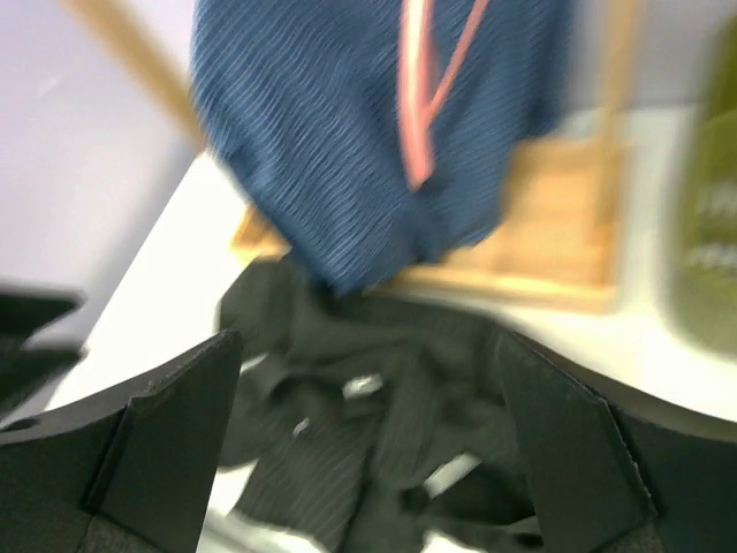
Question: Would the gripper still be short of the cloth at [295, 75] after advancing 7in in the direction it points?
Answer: Yes

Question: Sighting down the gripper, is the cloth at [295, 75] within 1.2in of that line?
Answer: No

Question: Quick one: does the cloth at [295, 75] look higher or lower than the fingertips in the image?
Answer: Higher

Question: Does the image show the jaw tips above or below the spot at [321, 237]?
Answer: Below

